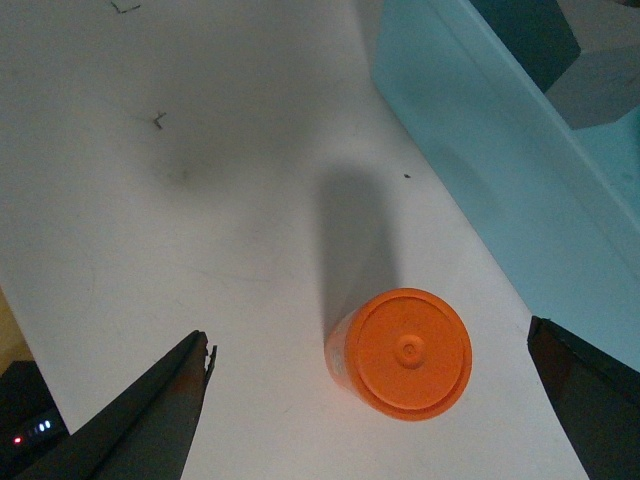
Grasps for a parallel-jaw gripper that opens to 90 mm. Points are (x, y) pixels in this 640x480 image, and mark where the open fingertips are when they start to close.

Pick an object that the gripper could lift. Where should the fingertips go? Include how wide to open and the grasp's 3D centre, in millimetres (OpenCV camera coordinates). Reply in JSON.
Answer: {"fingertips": [[386, 273], [387, 436]], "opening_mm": 66, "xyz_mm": [28, 44, 166]}

